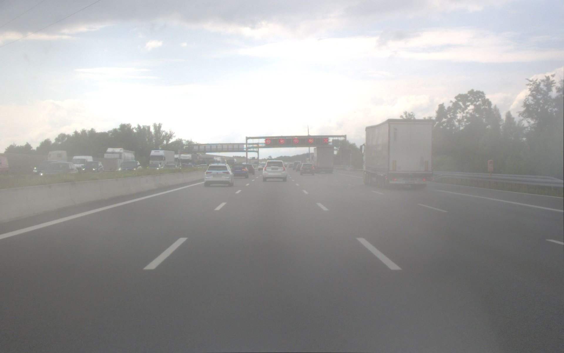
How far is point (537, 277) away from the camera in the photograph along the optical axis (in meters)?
13.4

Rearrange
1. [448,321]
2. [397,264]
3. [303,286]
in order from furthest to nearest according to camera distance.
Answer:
[397,264] → [303,286] → [448,321]

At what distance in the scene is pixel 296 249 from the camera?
57.0ft

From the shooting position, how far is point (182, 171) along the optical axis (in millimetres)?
68871

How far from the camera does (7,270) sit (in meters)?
14.2

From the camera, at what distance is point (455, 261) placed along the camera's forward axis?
15.5 metres

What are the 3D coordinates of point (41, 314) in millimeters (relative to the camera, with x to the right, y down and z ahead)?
(-2368, 1393, 10002)

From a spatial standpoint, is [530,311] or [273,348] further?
[530,311]

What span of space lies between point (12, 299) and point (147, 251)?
5.92m

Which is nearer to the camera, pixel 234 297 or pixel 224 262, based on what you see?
pixel 234 297

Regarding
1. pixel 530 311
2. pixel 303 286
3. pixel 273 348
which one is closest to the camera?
pixel 273 348

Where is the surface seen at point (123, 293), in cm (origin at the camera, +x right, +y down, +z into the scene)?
(-183, 139, 1171)

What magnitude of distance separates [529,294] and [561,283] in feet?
4.03

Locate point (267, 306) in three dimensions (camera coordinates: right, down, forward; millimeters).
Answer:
(-133, 1369, 10413)

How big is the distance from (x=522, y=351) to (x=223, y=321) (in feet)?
9.41

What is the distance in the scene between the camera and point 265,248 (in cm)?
1782

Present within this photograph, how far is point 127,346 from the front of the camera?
827cm

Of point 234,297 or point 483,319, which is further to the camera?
point 234,297

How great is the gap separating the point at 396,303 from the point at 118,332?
339 cm

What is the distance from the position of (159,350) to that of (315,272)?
5907 millimetres

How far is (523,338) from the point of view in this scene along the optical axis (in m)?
8.78

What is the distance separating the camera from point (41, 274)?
13511mm

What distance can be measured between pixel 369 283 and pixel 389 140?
43526mm
